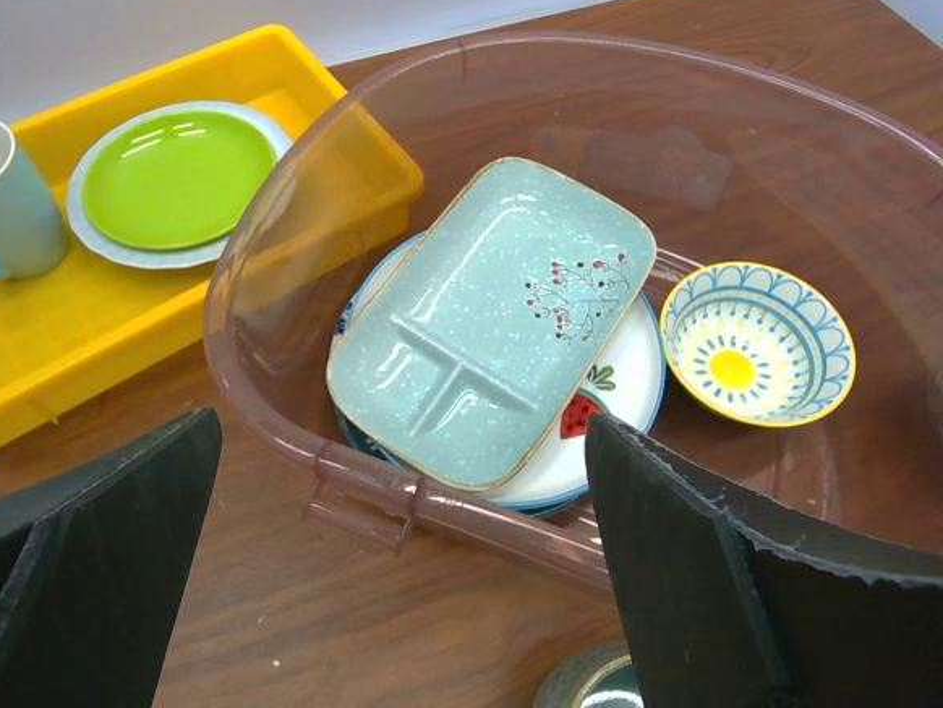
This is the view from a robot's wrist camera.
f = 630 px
Can you tell how far the plastic bin at pixel 742,164 is from the camera?
Approximately 43.3 centimeters
How far is it, along the gripper's heading, from the fingertips to the bowl at pixel 760,350?
Approximately 20.4 centimeters
Right or left: which way to slide the gripper toward the bowl at pixel 760,350?
Right
Relative to the hand, does the plastic bin at pixel 742,164 fall on the left or right?
Right
